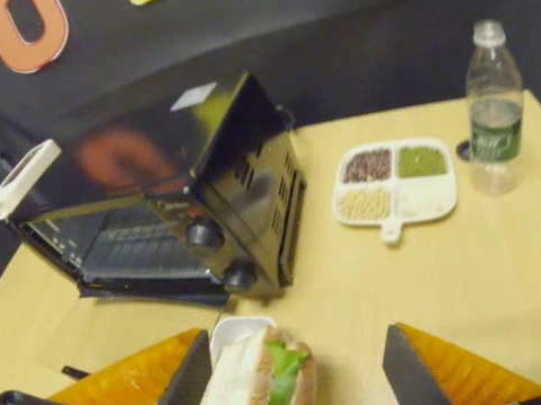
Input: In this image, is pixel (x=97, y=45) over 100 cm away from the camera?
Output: No.
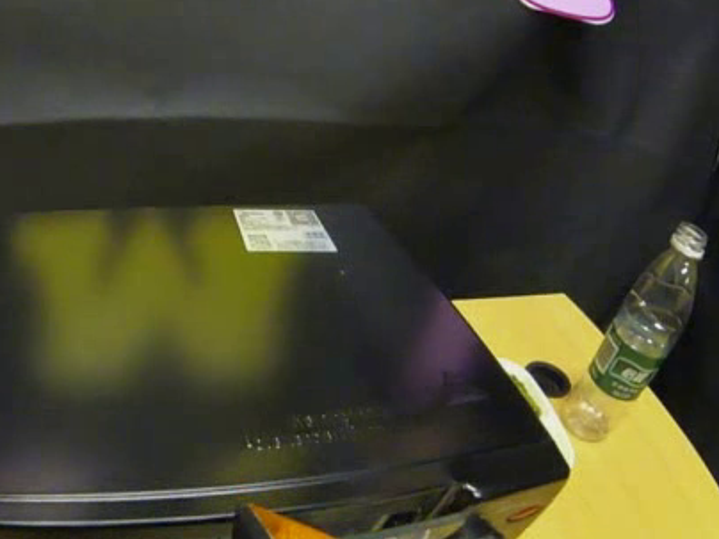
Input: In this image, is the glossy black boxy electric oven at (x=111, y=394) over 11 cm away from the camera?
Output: Yes.
